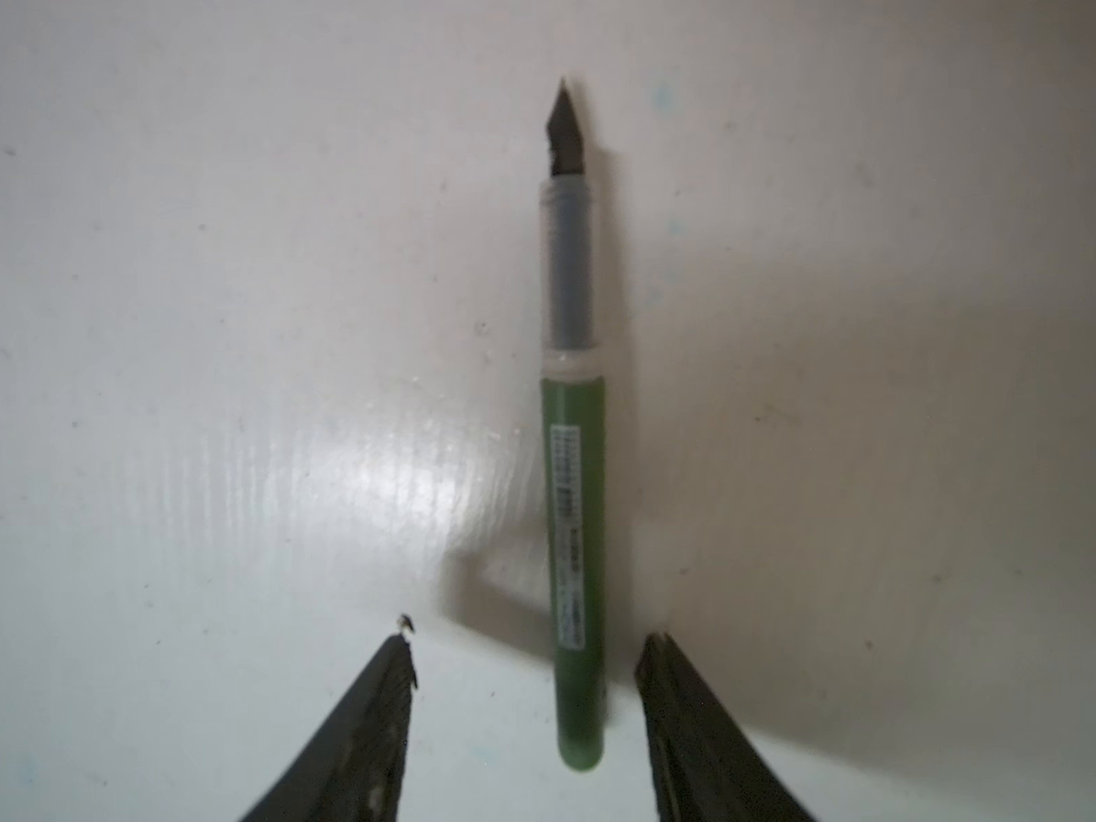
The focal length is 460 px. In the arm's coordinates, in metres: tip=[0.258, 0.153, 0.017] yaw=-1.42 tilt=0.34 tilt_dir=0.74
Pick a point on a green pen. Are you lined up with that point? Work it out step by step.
Green pen: pixel (573, 534)
Where the gripper would land: (530, 628)
Error right in the picture ≈ 0.011 m
Error up in the picture ≈ 0.028 m
Picture right, in the arm's axes = (cos(yaw), sin(yaw)) = (cos(-1.42), sin(-1.42)) = (0.150, -0.989)
Picture up, in the arm's axes = (-sin(yaw), cos(yaw)) = (0.989, 0.150)
Move = error right * picture right + error up * picture up = 0.011 * (0.150, -0.989) + 0.028 * (0.989, 0.150) = (0.029, -0.007) m
Target = tip + move = (0.258, 0.153) + (0.029, -0.007) = (0.287, 0.146) m
Length of the move = sqrt(0.029^2 + (-0.007)^2) = 0.030 m
Lined up (within 0.02 m)? 0.030 >= 0.02, so no
